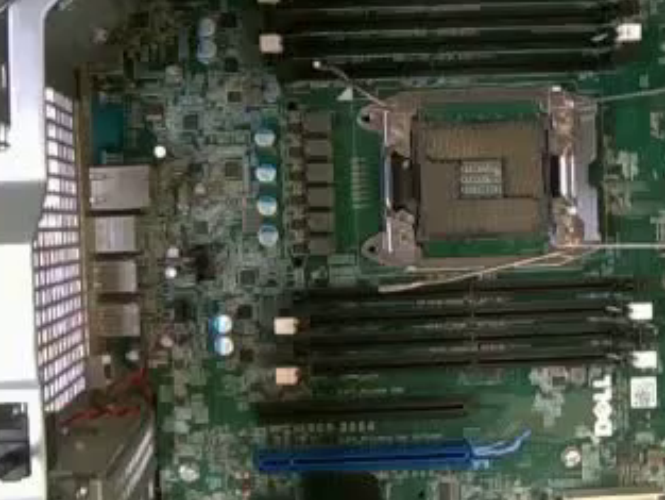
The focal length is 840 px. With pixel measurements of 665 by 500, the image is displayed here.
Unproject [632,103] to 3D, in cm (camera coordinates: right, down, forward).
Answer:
(12.7, -6.3, 36.4)

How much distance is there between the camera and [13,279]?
20.2cm

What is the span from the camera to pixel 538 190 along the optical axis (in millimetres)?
360

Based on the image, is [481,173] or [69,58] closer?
[69,58]

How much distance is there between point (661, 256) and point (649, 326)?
0.031 metres

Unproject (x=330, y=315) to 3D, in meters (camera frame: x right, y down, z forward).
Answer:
(-0.001, 0.028, 0.356)

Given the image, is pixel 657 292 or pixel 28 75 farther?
pixel 657 292

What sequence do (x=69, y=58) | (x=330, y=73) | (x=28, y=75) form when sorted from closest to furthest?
(x=28, y=75) → (x=69, y=58) → (x=330, y=73)

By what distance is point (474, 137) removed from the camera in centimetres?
35.9

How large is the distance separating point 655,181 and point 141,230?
0.218 m

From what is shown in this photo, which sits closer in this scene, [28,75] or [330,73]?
[28,75]

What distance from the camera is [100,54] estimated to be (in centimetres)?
33.4

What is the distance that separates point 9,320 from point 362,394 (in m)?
0.189

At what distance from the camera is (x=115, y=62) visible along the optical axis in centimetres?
34.6

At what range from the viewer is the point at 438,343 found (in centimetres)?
36.1

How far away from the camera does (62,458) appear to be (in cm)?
25.6

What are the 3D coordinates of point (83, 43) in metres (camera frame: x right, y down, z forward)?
(-0.085, -0.070, 0.279)

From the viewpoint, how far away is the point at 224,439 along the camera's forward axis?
358 millimetres

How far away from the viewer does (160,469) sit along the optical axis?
35.7cm

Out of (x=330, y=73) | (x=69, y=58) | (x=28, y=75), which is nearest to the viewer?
(x=28, y=75)

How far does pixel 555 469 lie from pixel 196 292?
0.172m

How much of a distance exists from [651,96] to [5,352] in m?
0.285

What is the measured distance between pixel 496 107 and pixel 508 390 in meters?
0.121
